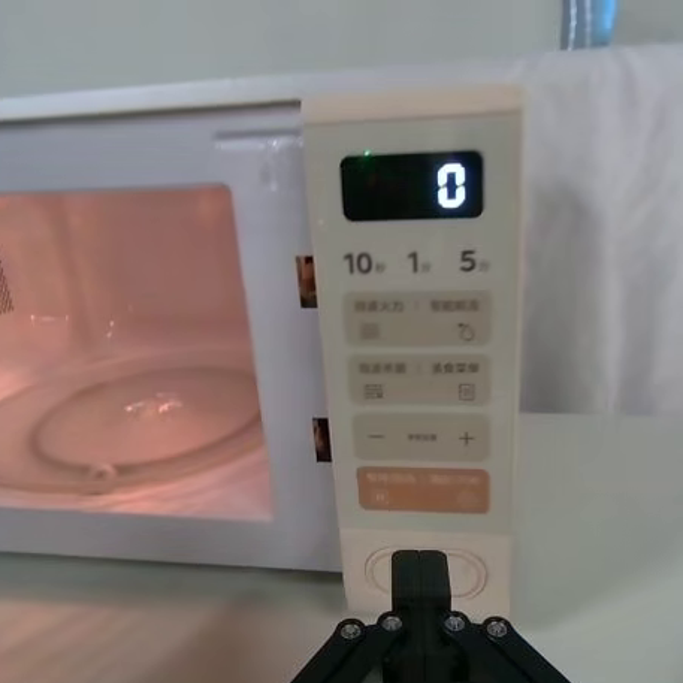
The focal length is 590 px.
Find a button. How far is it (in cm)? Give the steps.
Location: (384, 437)
Opposite edges: (354, 437), (487, 437)
Apparent span = 487 - 354 = 133 px
Real span ≈ 5.7 cm
Depth = focal length * real span / apparent span = 590 * 5.7 / 133 = 25.3 cm
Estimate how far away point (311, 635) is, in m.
0.298
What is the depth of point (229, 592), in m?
0.328
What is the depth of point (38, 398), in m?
0.467
